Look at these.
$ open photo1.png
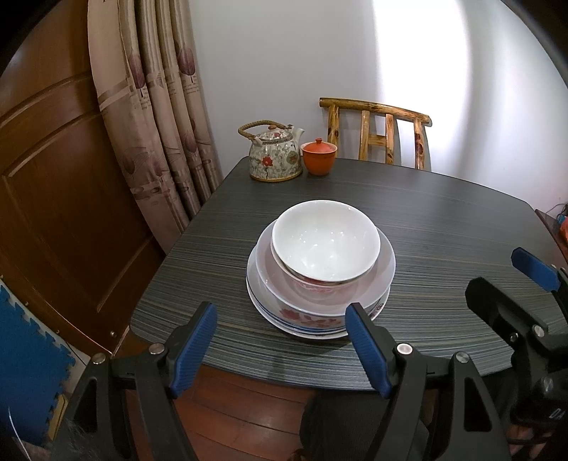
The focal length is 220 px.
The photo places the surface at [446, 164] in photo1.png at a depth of 65.9 centimeters.
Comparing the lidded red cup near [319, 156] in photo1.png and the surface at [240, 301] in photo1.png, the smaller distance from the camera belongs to the surface at [240, 301] in photo1.png.
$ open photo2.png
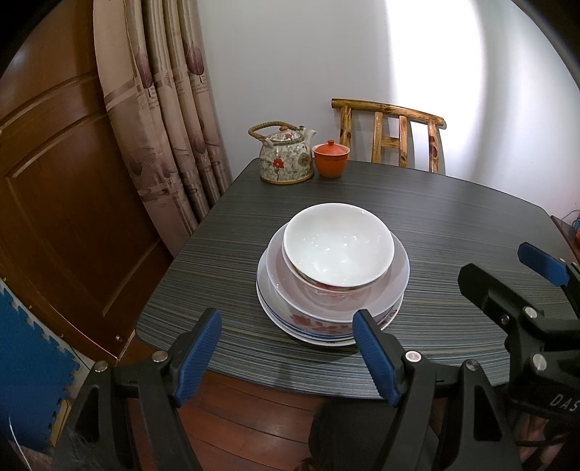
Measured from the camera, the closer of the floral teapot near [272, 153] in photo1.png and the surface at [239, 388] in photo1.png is the floral teapot near [272, 153] in photo1.png.
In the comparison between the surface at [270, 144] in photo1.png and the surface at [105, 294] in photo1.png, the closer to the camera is the surface at [270, 144] in photo1.png.
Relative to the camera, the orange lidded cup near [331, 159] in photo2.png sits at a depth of 46.7 centimeters.
